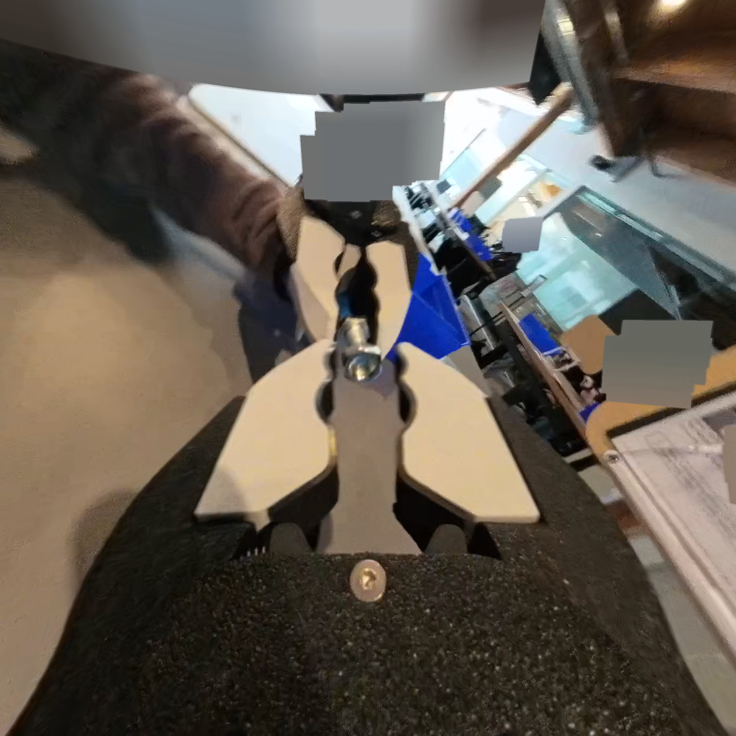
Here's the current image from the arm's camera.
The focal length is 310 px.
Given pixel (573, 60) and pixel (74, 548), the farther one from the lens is pixel (573, 60).
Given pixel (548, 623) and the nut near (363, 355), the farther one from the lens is the nut near (363, 355).
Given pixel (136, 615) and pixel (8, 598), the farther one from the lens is pixel (8, 598).
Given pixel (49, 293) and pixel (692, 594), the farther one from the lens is pixel (692, 594).
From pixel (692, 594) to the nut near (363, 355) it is 39cm.
